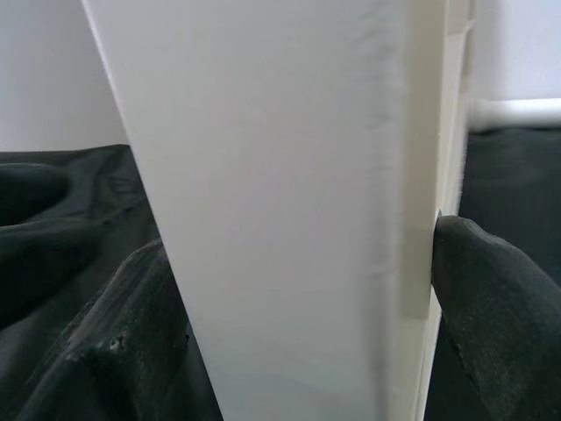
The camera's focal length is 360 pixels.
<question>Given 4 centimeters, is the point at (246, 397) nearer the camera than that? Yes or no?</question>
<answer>no</answer>
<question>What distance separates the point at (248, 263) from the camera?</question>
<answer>Somewhere near 6.3 centimeters.</answer>
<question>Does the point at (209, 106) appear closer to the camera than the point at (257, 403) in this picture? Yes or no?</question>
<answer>yes</answer>
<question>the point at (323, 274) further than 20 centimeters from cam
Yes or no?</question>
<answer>no</answer>
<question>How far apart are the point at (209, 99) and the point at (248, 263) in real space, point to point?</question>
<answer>Close to 2.8 centimeters.</answer>
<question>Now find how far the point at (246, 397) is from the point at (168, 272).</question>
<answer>Best guess: 3.4 centimeters.</answer>
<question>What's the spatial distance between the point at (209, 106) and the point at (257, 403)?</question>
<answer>It's about 6.5 centimeters.</answer>
